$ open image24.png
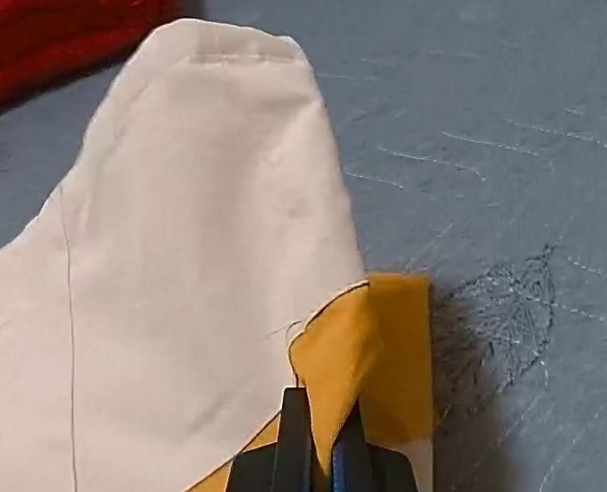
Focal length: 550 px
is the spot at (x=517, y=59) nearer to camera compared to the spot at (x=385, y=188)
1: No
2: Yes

1: No

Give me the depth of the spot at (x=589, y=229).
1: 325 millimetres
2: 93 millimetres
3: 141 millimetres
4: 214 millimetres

1: 325 millimetres

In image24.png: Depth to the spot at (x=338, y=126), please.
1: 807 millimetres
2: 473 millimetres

2: 473 millimetres

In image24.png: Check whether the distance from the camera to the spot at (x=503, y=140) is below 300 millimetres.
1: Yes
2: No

2: No

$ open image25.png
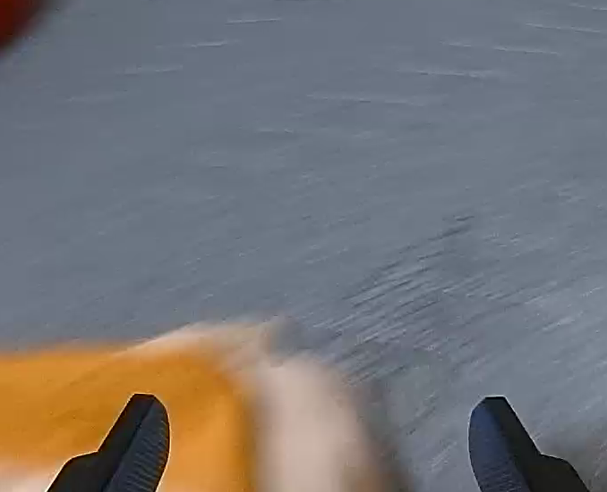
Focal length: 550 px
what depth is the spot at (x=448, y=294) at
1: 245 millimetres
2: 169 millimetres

1: 245 millimetres

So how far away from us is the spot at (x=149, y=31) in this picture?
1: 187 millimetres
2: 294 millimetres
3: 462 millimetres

3: 462 millimetres

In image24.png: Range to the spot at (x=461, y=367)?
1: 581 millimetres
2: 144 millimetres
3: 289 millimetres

3: 289 millimetres

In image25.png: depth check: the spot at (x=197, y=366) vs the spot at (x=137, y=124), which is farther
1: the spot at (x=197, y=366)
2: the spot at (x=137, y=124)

2: the spot at (x=137, y=124)

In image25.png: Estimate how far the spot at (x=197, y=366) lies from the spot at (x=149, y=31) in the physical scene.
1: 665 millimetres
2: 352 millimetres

2: 352 millimetres

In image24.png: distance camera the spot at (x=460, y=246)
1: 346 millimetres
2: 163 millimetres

1: 346 millimetres

